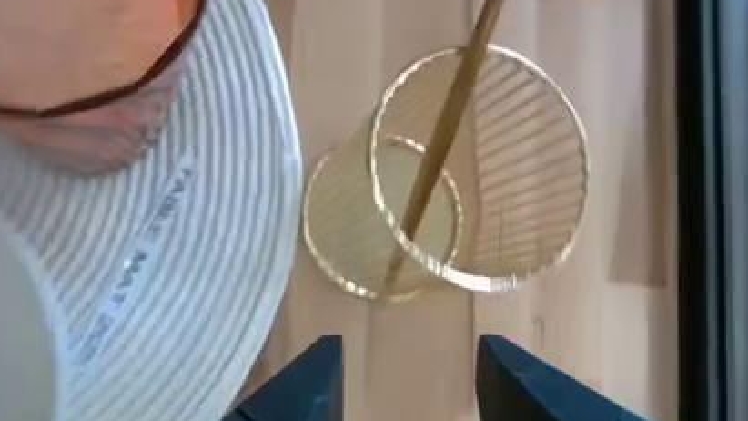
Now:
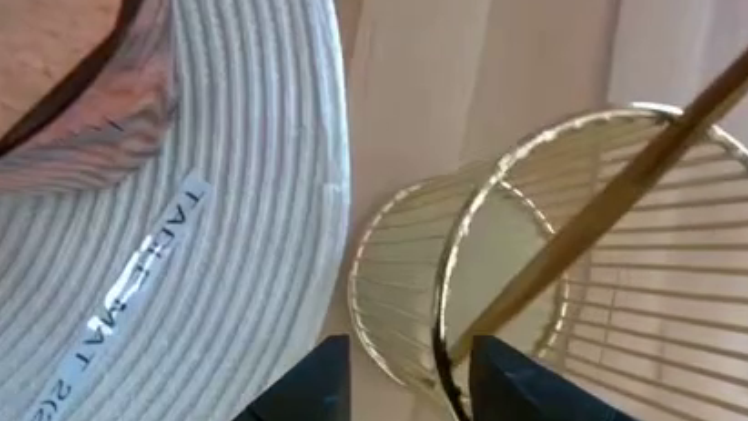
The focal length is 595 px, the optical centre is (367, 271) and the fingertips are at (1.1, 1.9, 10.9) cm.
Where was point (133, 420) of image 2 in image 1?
[162, 340]
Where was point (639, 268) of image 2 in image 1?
[515, 190]
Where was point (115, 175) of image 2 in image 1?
[128, 159]
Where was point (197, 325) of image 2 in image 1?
[202, 263]
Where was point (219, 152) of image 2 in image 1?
[202, 136]
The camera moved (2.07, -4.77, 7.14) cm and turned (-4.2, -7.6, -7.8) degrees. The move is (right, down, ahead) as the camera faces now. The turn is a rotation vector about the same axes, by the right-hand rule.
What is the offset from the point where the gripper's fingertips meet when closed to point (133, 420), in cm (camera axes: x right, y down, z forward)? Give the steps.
Match in image 1: (162, 340)
Lens distortion: small
With the camera's turn undone = (162, 340) rotated by (4.2, 7.6, 7.8) degrees = (243, 272)
Disparity in y = 272 − 420 = -148 px
Pixels from centre = 272 − 271 = 1 px
Depth = (focal length × move down − pixels from centre × move ahead) / disparity = (595 × (-4.77) − 1 × 7.14) / (-148) = (-2838.15 − 7.14) / (-148) = -2845.29 / (-148) = 19.2 cm
Right of the camera = (x − centre x) × depth / focal length = (133 − 367) × 19.2 / 595 = -7.6 cm
Down from the camera = (y − centre y) × depth / focal length = (420 − 271) × 19.2 / 595 = 4.8 cm
Offset = (right, down, depth) − fingertips = (-7.6, 4.8, 19.2) − (1.1, 1.9, 10.9) = (-8.7, 2.9, 8.3) cm
Between the fingers? no
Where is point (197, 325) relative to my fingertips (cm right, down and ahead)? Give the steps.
Match in image 1: (202, 263)
Lens distortion: small
With the camera's turn undone = (202, 263) rotated by (4.2, 7.6, 7.8) degrees = (289, 204)
Disparity in y = 204 − 325 = -121 px
Pixels from centre = 204 − 271 = -67 px
Depth = (focal length × move down − pixels from centre × move ahead) / disparity = (595 × (-4.77) − (-67) × 7.14) / (-121) = (-2838.15 − (-478.38)) / (-121) = -2359.77 / (-121) = 19.5 cm
Right of the camera = (x − centre x) × depth / focal length = (197 − 367) × 19.5 / 595 = -5.6 cm
Down from the camera = (y − centre y) × depth / focal length = (325 − 271) × 19.5 / 595 = 1.8 cm
Offset = (right, down, depth) − fingertips = (-5.6, 1.8, 19.5) − (1.1, 1.9, 10.9) = (-6.7, -0.1, 8.6) cm
Between the fingers? no
